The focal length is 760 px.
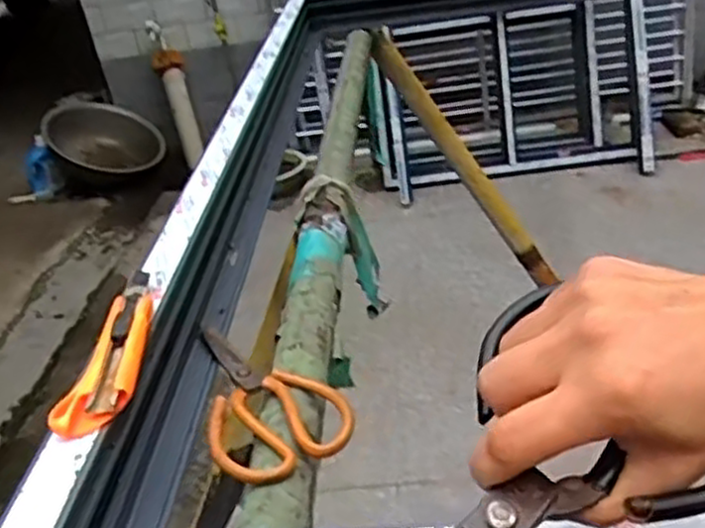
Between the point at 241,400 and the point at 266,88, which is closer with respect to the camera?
the point at 241,400

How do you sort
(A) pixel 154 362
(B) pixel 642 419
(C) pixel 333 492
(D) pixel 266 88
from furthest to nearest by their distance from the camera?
(C) pixel 333 492 → (D) pixel 266 88 → (A) pixel 154 362 → (B) pixel 642 419

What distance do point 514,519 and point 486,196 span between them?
1.708 meters

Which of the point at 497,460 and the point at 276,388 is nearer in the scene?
the point at 497,460

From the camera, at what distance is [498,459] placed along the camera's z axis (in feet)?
0.947

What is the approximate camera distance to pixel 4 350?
104.24 inches

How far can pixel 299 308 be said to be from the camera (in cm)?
69.0

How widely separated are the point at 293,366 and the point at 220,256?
0.189 meters

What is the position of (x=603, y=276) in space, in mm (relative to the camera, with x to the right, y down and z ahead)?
(101, 5, 303)

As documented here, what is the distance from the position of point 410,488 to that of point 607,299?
68.19 inches

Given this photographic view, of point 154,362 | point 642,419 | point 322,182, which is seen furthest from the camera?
point 322,182

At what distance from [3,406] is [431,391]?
4.453 feet

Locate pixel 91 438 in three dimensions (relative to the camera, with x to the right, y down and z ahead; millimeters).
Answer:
(-159, 106, 465)

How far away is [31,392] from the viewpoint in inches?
98.05

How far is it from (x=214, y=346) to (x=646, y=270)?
1.357 ft

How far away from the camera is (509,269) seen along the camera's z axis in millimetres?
2602

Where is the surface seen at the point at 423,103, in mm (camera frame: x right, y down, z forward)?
(171, -385, 1815)

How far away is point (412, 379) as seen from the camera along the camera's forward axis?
226.6 centimetres

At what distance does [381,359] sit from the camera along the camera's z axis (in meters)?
2.307

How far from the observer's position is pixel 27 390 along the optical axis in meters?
2.496

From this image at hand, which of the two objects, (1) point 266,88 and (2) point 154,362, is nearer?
(2) point 154,362

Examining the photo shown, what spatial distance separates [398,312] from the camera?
98.20 inches

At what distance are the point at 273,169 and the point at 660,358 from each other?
2.686 feet
